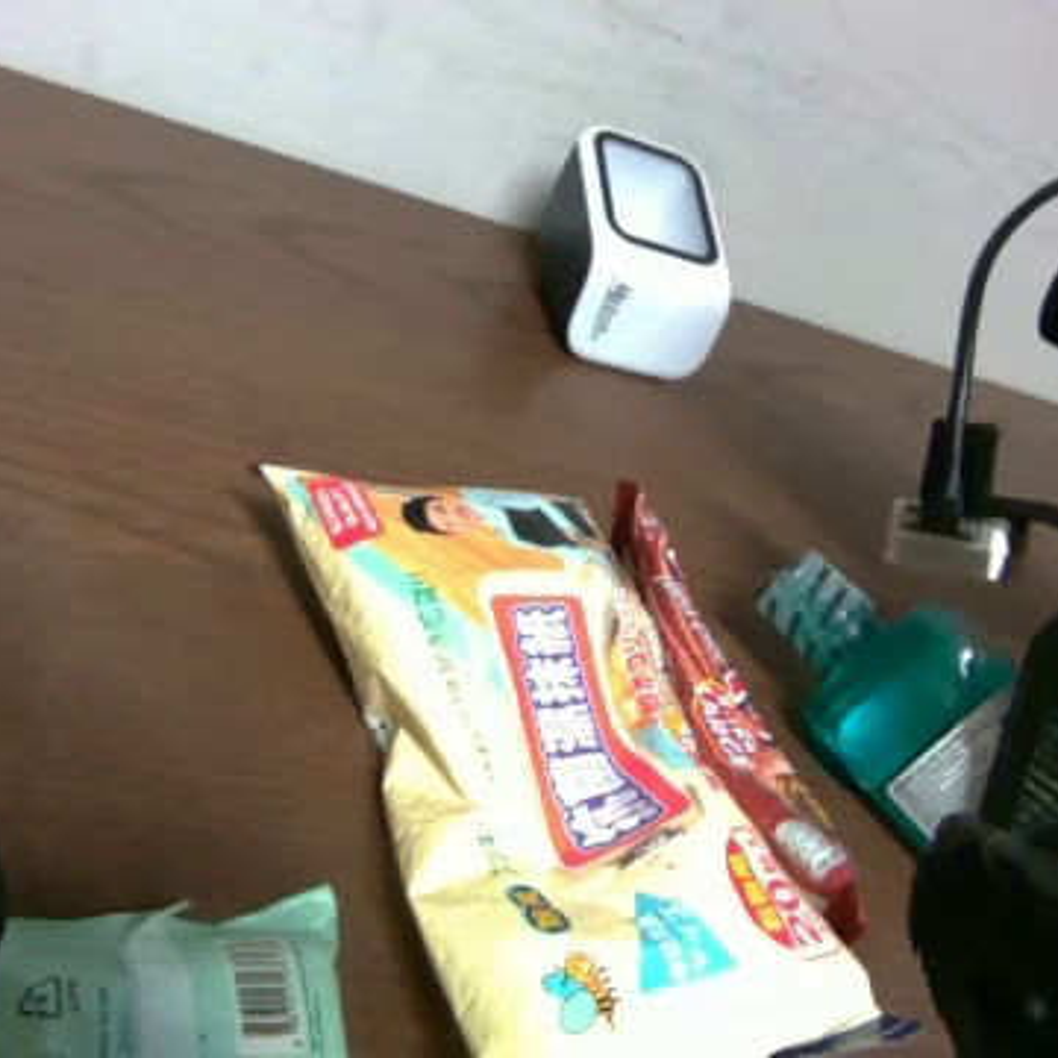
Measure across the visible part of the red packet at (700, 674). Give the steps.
Real span: about 15.2 cm
Endpoints: (615, 523), (850, 941)
Apparent span = sqrt((850 - 615)^2 + (941 - 523)^2) = 480 px
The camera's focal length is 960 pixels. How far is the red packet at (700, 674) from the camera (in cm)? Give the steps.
Distance = focal length * real span / apparent span = 960 * 15.2 / 480 = 30.4 cm
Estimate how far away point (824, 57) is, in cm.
55.9
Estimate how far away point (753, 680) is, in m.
0.375
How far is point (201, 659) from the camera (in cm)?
28.2
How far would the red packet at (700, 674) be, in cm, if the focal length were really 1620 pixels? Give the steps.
Distance = focal length * real span / apparent span = 1620 * 15.2 / 480 = 51.3 cm
